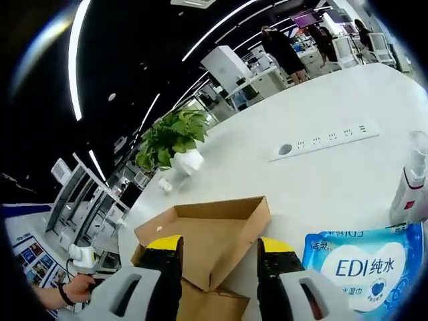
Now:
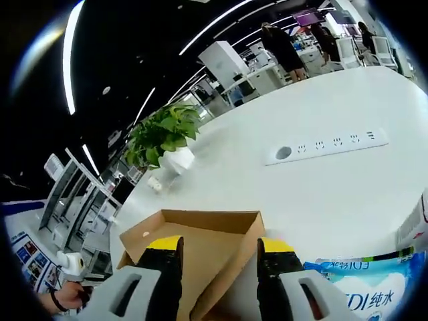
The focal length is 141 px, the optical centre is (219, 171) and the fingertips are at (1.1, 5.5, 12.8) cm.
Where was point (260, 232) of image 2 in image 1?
[265, 216]
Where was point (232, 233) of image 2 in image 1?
[237, 219]
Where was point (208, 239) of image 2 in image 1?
[215, 228]
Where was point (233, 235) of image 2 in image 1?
[238, 221]
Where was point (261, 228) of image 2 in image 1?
[267, 212]
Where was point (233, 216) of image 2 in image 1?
[240, 203]
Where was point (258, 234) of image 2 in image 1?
[263, 219]
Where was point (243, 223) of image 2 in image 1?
[248, 208]
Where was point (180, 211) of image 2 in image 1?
[193, 205]
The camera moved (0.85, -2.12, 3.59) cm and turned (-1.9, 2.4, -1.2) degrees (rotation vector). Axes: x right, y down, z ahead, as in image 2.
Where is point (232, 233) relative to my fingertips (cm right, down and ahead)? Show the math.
In image 1: (237, 219)
Lens distortion: too large to triangulate
Depth ~ 22.0 cm
Right of the camera ~ 2.1 cm
Down from the camera ~ 10.2 cm
From the fingertips = (right, down, depth) - fingertips = (2.1, 10.2, 22.0) - (1.1, 5.5, 12.8) = (1.0, 4.7, 9.2) cm
Between the fingers? no
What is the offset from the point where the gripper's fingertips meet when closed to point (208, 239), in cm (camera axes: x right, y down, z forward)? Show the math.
In image 1: (215, 228)
Lens distortion: too large to triangulate
Depth ~ 23.0 cm
Right of the camera ~ -2.0 cm
Down from the camera ~ 11.9 cm
From the fingertips = (right, down, depth) - fingertips = (-2.0, 11.9, 23.0) - (1.1, 5.5, 12.8) = (-3.1, 6.4, 10.2) cm
Between the fingers? no
